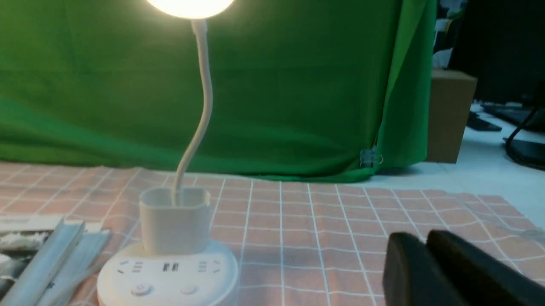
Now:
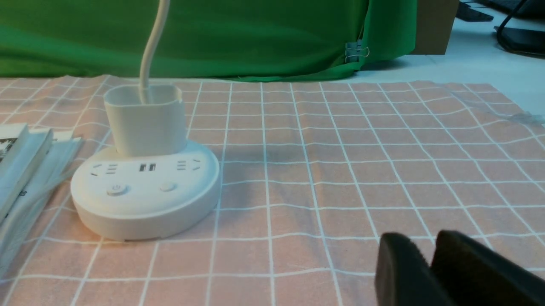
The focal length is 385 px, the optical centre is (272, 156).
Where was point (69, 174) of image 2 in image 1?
[96, 268]
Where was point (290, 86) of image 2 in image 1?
[308, 186]
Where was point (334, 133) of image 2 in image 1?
[349, 238]
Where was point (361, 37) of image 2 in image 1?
[375, 145]
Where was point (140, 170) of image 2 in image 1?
[164, 269]
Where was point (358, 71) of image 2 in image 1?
[373, 176]
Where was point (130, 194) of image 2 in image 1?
[153, 295]
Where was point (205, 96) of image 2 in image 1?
[228, 192]
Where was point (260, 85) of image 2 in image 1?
[279, 184]
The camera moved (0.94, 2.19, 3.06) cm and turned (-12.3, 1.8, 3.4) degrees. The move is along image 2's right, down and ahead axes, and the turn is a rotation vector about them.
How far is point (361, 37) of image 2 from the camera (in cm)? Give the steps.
Same point in image 1: (375, 145)
Lens distortion: small
Without the rotation = (375, 145) rotated by (12.3, -1.8, -3.4) degrees = (362, 55)
Shift in y = 55 - 37 = 18 px
Pixels from centre = 55 - 156 = -101 px
Depth = (focal length · move down - pixels from centre · move ahead) / shift = (385 · 2.19 - (-101) · 3.06) / 18 = (843.15 - (-309.06)) / 18 = 1152.21 / 18 = 64.0 cm
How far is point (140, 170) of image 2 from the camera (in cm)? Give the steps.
Same point in image 1: (164, 269)
Lens distortion: small
Without the rotation = (164, 269) rotated by (12.3, -1.8, -3.4) degrees = (160, 190)
Shift in x = 160 - 140 = 20 px
Pixels from centre = 160 - 272 = -112 px
Depth = (focal length · move right - pixels from centre · move ahead) / shift = (385 · 0.94 - (-112) · 3.06) / 20 = (361.9 - (-342.72)) / 20 = 704.62 / 20 = 35.2 cm
